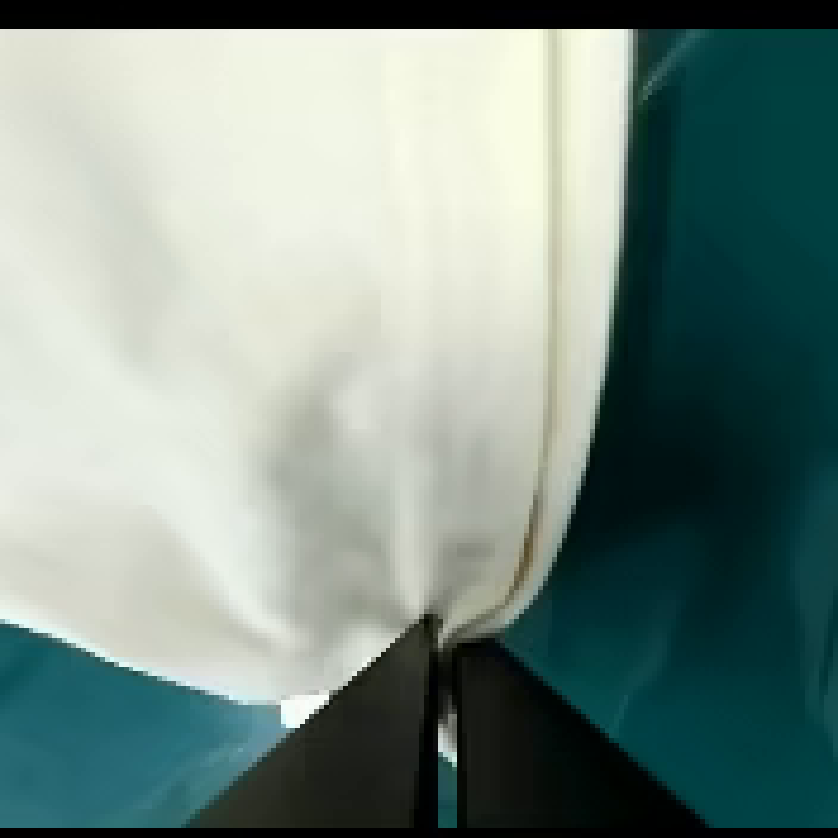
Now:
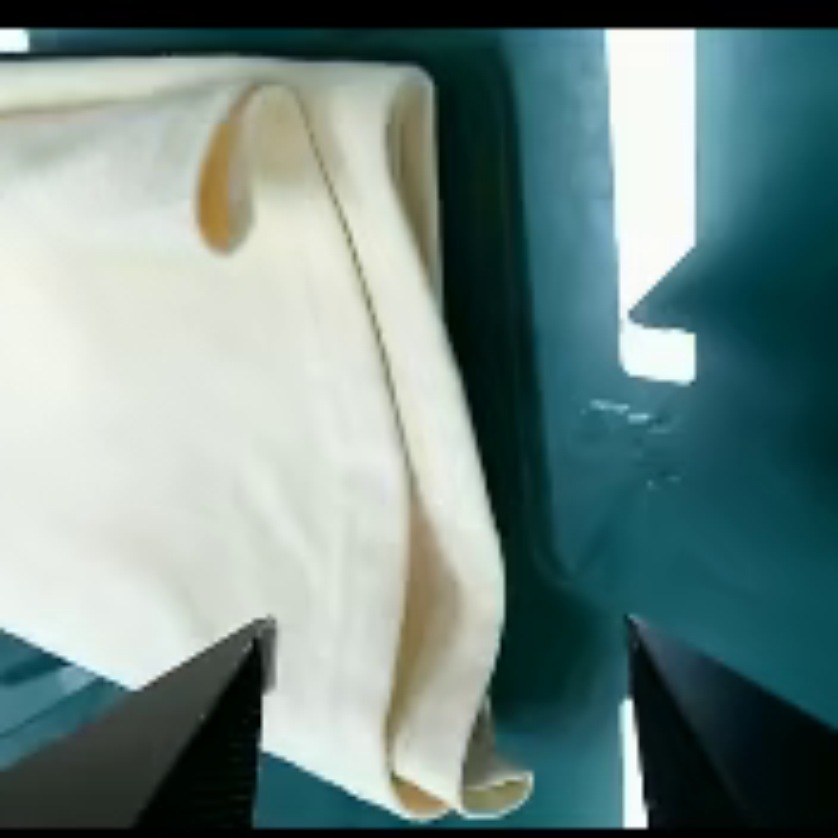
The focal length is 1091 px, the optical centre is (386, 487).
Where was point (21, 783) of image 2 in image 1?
on the gripper
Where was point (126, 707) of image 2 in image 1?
on the gripper
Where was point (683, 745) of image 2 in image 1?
on the gripper
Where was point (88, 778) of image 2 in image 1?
on the gripper
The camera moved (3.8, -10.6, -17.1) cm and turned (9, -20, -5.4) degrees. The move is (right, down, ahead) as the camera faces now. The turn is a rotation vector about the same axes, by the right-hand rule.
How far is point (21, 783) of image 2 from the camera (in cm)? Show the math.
Match in image 1: it moves with the camera, so can't triangulate
Depth by eye ≈ 11.1 cm
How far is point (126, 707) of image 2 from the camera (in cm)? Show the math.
Match in image 1: it moves with the camera, so can't triangulate
Depth by eye ≈ 13.2 cm
